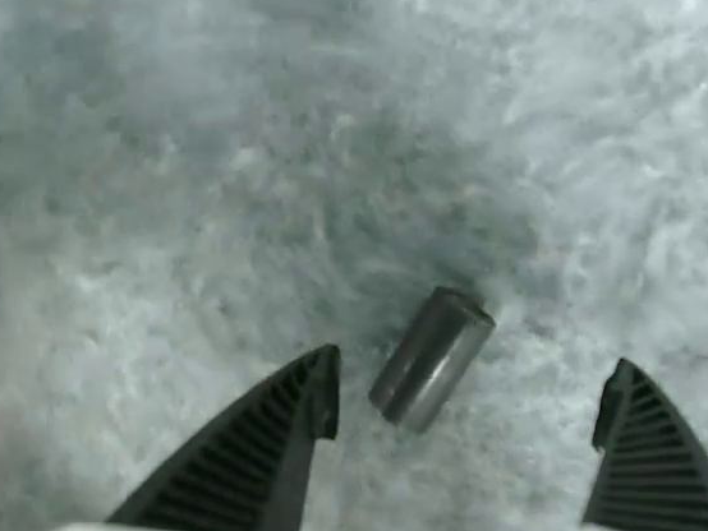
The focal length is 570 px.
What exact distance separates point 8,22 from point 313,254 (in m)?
0.131

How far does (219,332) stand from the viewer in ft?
0.578

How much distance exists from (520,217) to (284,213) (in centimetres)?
6.7

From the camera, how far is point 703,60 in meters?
0.137

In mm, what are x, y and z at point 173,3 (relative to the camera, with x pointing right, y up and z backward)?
(-55, 80, -178)

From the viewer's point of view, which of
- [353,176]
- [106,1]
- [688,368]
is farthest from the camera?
[106,1]

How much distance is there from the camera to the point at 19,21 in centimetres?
19.4

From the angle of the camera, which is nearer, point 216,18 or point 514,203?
point 514,203

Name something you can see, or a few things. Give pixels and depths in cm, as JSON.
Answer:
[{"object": "grey carpet", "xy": [156, 143], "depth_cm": 18.1}, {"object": "small dark sleeve", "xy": [431, 356], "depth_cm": 14.4}]

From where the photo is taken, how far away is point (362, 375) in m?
0.164

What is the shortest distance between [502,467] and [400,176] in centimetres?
8.4

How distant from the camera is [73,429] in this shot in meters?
0.192

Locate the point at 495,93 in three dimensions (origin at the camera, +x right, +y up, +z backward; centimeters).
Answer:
(3.8, 4.6, -15.2)

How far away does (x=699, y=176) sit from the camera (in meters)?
0.138

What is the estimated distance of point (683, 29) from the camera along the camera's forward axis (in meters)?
0.139

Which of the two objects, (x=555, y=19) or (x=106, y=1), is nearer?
(x=555, y=19)

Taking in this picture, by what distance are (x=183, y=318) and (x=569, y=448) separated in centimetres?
11.7

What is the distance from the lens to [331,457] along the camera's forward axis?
167mm
